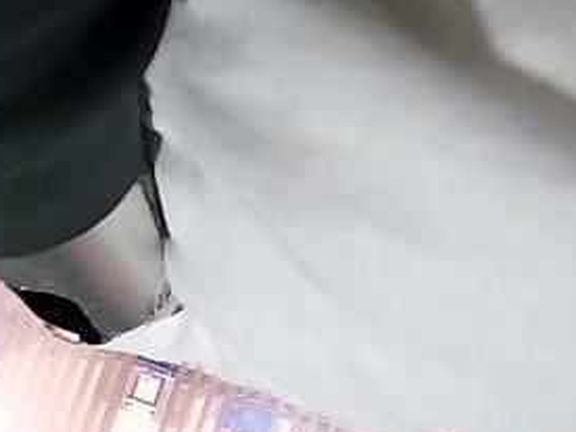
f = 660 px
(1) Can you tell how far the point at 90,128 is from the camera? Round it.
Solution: 7 centimeters
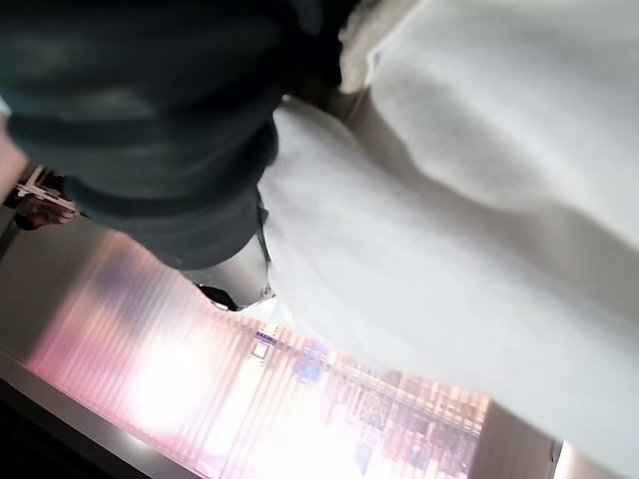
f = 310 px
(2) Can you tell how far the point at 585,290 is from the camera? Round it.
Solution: 7 centimeters
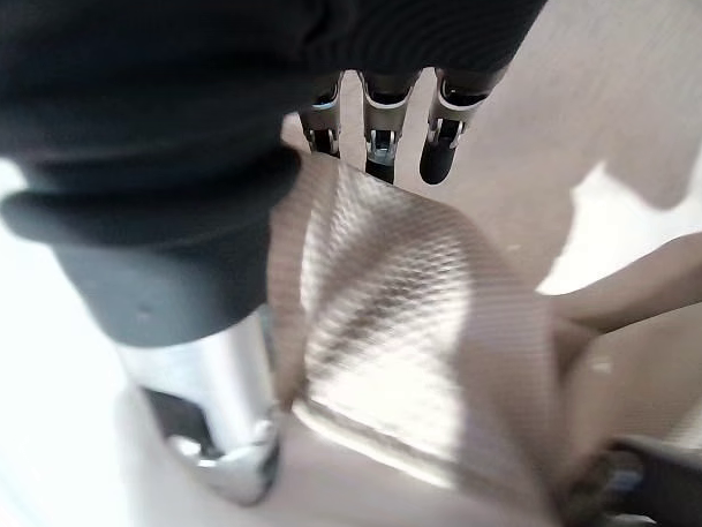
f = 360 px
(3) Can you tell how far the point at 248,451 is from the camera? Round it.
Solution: 8 centimeters
